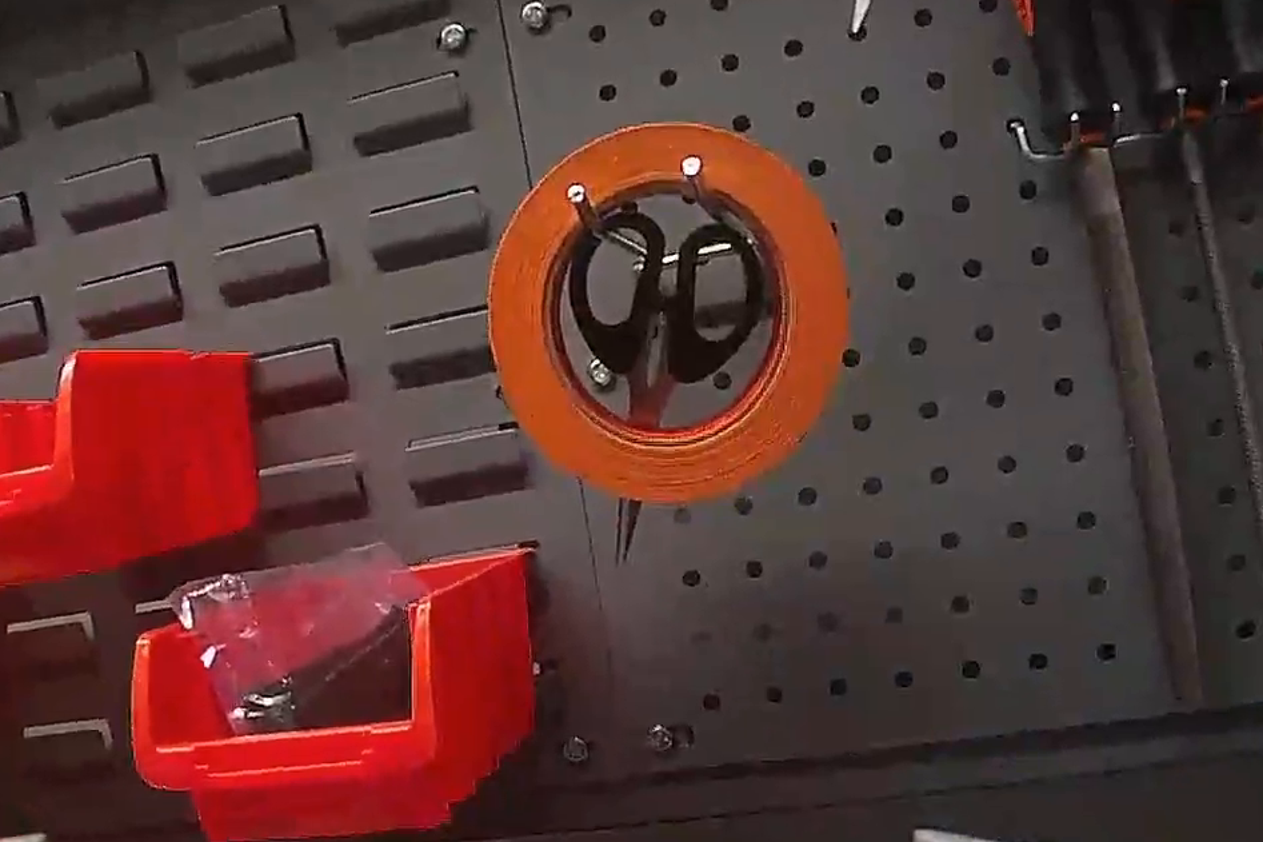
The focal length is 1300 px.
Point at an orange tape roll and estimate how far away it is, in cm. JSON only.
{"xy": [711, 457], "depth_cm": 40.8}
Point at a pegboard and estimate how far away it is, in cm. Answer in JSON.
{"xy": [166, 52], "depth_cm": 57.9}
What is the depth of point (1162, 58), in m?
0.44
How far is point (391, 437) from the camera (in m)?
0.56
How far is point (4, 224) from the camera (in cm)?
60.5
